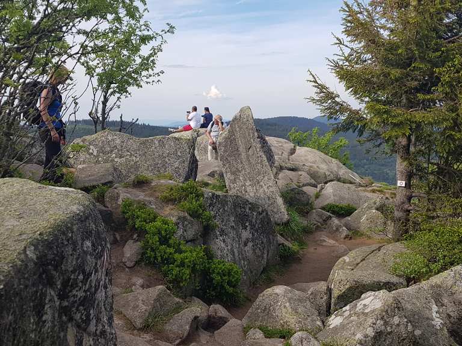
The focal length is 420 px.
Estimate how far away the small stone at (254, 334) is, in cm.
821.9
